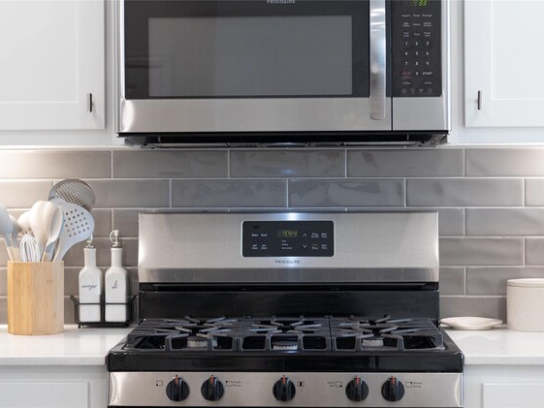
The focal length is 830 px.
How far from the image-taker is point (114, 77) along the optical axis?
2.09m

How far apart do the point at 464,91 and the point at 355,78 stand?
11.0 inches

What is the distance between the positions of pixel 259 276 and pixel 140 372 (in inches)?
23.1

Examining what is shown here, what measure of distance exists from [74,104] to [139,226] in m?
0.43

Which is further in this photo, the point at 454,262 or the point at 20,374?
the point at 454,262

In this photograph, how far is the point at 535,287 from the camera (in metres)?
2.26

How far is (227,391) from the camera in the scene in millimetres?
1838

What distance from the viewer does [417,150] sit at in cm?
242

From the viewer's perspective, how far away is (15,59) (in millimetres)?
2114

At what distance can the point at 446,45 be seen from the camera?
203 cm

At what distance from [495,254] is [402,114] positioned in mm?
626

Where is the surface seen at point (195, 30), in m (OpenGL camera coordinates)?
(-0.19, 0.43, -2.05)

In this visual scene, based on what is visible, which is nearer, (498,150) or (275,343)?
(275,343)

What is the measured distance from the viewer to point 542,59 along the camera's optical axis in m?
2.06

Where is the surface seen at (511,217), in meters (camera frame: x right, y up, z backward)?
(0.70, -0.04, -2.42)

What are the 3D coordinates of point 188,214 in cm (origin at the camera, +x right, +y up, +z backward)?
(-24, -3, -236)

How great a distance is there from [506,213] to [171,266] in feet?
3.22

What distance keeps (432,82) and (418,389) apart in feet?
2.42

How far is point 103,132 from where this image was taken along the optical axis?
6.96ft

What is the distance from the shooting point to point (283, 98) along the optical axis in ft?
6.74

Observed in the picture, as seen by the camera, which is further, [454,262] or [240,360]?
[454,262]
